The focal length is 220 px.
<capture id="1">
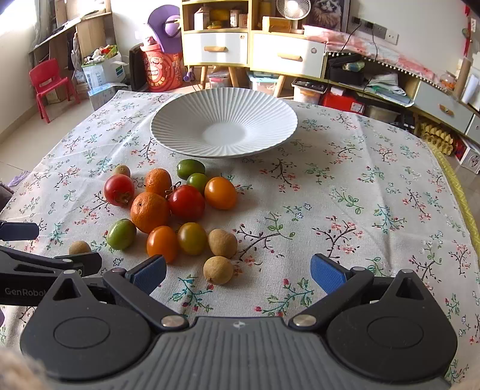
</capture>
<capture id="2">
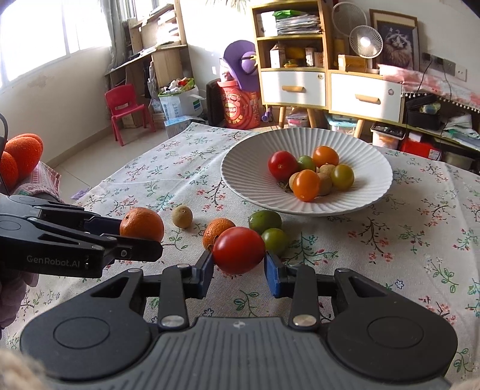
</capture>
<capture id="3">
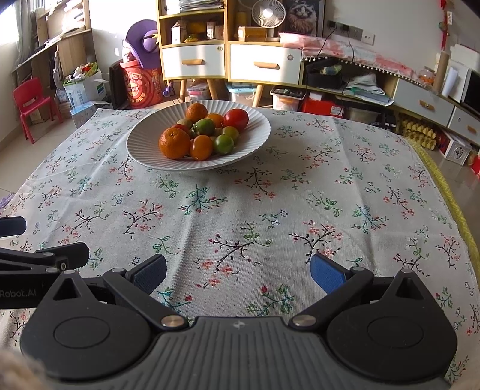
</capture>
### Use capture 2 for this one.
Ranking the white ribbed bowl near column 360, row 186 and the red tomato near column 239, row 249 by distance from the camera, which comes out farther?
white ribbed bowl

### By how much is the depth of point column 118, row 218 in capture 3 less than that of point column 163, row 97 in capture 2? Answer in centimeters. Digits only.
120.6

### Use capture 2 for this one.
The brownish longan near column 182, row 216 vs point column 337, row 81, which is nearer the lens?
brownish longan near column 182, row 216

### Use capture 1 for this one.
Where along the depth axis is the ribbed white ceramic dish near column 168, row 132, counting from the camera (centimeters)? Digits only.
28.2

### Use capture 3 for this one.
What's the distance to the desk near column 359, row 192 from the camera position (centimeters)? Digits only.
25.4

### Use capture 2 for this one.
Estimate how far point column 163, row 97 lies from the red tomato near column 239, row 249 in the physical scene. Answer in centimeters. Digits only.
163.6

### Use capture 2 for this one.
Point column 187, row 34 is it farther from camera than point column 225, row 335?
yes

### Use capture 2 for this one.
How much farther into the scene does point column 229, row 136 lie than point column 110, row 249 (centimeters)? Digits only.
32.6

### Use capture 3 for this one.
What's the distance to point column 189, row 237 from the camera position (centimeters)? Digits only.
21.8

